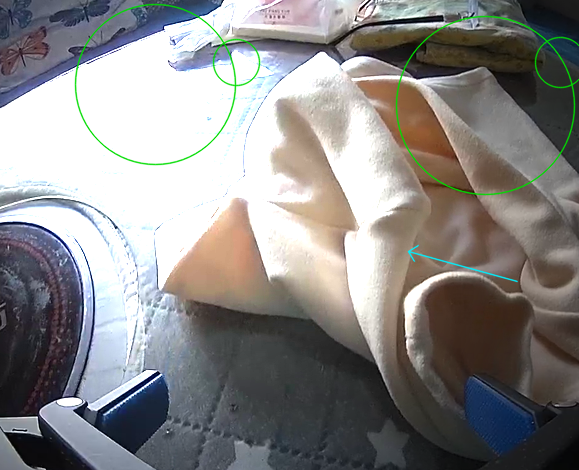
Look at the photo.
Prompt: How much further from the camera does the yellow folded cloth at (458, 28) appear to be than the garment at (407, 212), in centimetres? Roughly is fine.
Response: 19

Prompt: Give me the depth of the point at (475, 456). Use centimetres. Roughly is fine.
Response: 16

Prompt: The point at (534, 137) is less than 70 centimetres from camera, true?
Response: yes

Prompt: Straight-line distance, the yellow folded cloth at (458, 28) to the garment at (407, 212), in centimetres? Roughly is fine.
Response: 28

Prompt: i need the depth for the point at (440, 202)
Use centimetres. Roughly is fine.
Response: 26

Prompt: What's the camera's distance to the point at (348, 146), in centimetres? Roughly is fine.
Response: 22

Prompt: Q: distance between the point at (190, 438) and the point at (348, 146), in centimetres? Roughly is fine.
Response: 15

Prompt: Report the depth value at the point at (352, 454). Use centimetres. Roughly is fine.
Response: 18

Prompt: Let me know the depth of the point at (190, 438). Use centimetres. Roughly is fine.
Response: 19

